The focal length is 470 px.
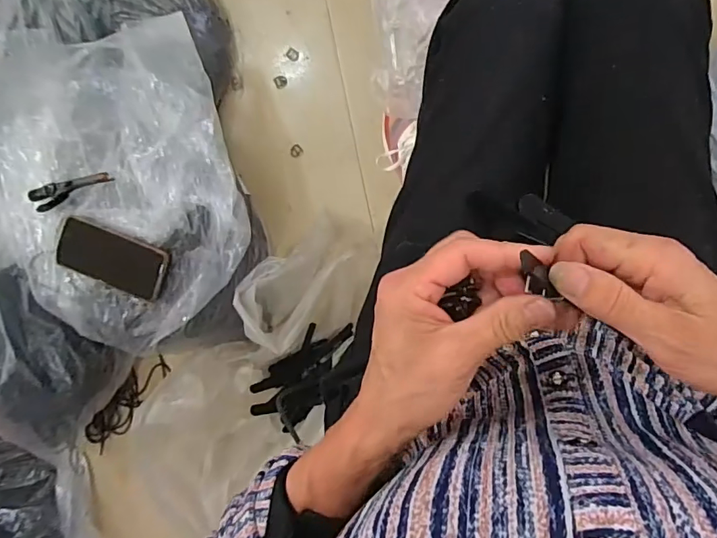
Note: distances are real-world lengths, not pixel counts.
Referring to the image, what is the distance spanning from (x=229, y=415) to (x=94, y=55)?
57.2 cm

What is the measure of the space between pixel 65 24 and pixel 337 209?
0.501 meters

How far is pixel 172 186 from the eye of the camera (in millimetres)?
686

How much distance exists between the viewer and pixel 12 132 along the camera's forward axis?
769 mm

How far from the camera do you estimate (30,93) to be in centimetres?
77.0

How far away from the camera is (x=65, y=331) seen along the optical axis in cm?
81.3

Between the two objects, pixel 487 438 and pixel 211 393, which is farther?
pixel 211 393

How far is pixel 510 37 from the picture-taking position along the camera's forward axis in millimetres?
321

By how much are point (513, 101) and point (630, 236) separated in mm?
169

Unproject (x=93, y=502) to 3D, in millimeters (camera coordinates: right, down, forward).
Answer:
(-493, 441, 976)

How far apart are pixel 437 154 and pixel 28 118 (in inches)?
26.15

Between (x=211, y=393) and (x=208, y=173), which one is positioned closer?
(x=208, y=173)

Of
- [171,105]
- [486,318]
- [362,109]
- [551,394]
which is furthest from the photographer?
[362,109]

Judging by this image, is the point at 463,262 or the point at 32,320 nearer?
the point at 463,262

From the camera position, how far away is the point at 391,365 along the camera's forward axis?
231 millimetres

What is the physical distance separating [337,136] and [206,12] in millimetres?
293

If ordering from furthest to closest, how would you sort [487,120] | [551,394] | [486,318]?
1. [487,120]
2. [551,394]
3. [486,318]

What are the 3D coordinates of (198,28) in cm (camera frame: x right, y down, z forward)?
(-25.7, -39.9, 81.2)

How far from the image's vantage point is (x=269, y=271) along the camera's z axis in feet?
2.406

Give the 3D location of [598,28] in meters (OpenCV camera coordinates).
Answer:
(0.167, -0.168, 0.304)

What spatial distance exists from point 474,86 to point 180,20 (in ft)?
1.869

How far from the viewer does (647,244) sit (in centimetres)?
19.6

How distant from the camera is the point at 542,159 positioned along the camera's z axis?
0.338 meters
